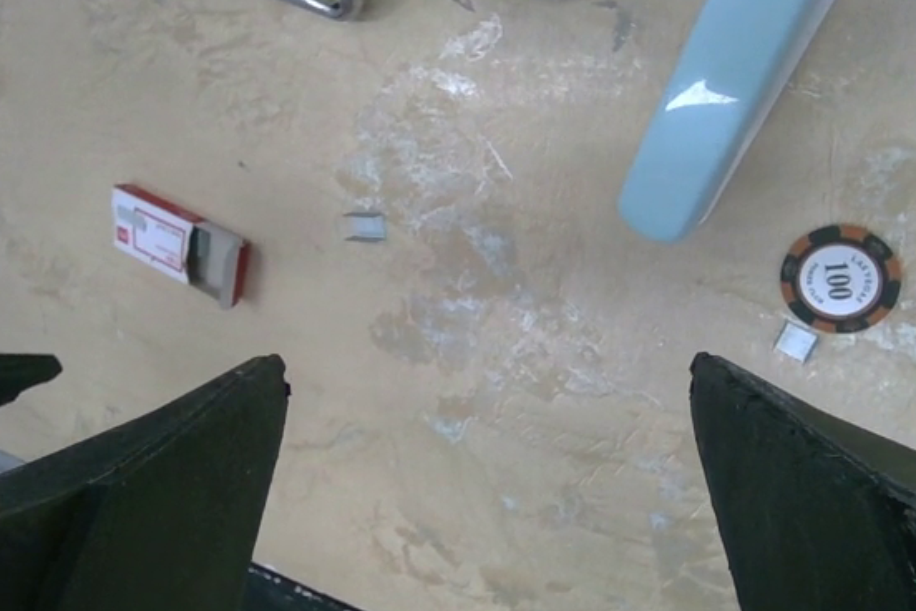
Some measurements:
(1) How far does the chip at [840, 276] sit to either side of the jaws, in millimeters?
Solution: I'd say 128 millimeters to the right.
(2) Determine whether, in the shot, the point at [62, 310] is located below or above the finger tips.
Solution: In the shot, the point at [62, 310] is above the finger tips.
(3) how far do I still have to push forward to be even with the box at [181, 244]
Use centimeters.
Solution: Approximately 21.7 centimeters.
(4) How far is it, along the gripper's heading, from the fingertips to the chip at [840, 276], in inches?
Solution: Something like 3.8 inches.
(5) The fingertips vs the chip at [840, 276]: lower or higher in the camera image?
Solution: The fingertips are lower in the camera image.
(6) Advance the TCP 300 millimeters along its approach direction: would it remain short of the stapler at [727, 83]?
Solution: No.
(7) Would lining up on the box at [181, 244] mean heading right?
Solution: No.
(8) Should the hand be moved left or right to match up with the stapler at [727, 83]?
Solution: For the stapler at [727, 83], it's right.
